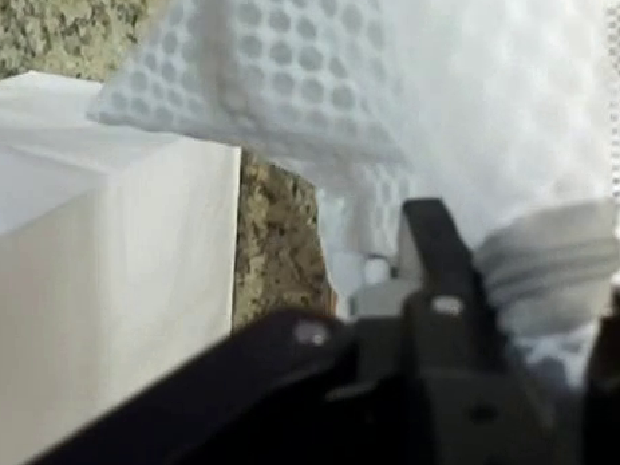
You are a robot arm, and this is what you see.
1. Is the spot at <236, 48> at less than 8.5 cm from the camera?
no
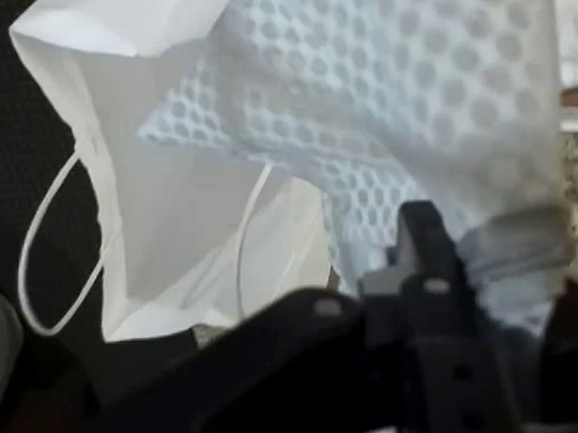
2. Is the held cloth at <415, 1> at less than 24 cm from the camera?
yes
